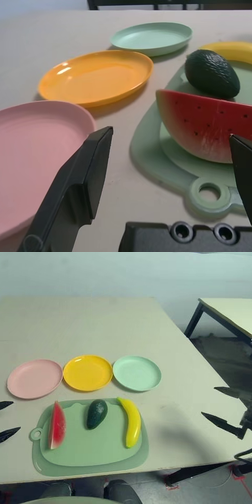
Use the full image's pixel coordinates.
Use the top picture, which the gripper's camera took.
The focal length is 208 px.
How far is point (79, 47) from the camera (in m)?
0.543
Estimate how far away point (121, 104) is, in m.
0.325
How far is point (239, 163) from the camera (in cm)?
11.2
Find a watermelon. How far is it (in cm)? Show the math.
Pixel: (227, 123)
Opposite edges: (221, 162), (232, 101)
Span in the image = √((232 − 221)² + (162 − 101)²) = 62 px
Actual span ≈ 5.9 cm
Distance = focal length × actual span / span in the image = 208 × 5.9 / 62 = 19.8 cm
